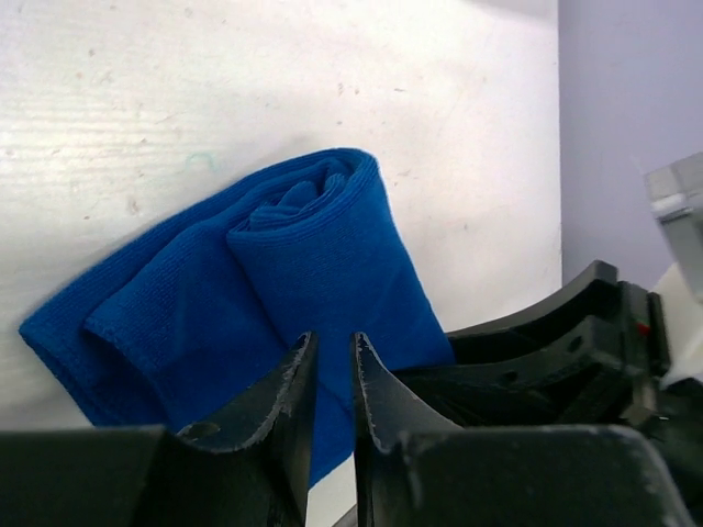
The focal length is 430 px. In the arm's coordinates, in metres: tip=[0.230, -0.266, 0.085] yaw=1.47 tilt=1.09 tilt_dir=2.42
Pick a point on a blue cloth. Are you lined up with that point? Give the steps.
Blue cloth: pixel (174, 324)
Spot straight below the gripper: (239, 319)
Offset right in the picture ≈ -0.028 m
Offset up in the picture ≈ 0.001 m
Picture right, in the arm's axes = (cos(yaw), sin(yaw)) = (cos(1.47), sin(1.47)) = (0.101, 0.995)
Picture up, in the arm's axes = (-sin(yaw), cos(yaw)) = (-0.995, 0.101)
Move = offset right · picture right + offset up · picture up = -0.028 · (0.101, 0.995) + 0.001 · (-0.995, 0.101) = (-0.004, -0.028) m
New position = tip + move = (0.230, -0.266) + (-0.004, -0.028) = (0.226, -0.294) m
Length of the move = √((-0.004)² + (-0.028)²) = 0.028 m
Lined up (within 0.02 m)? 0.028 ≥ 0.02, so no
